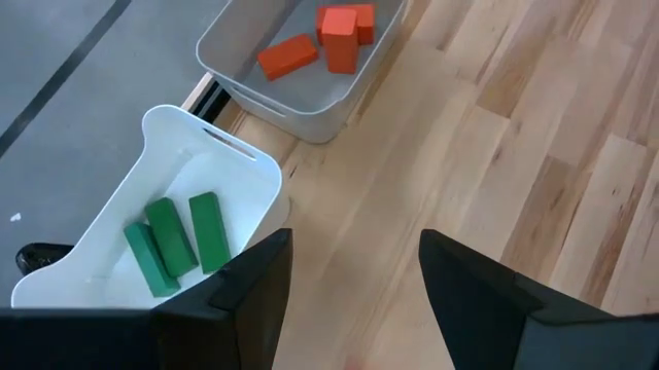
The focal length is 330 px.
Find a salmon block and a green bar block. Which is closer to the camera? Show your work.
Salmon block: pixel (291, 54), depth ≈ 35.6 cm
Green bar block: pixel (175, 248), depth ≈ 30.8 cm
Comparison: 30.8 < 35.6
Answer: green bar block
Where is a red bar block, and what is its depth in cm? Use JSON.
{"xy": [362, 32], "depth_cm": 34.9}
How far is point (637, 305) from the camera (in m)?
0.28
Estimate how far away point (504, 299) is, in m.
0.07
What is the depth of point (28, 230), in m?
1.22
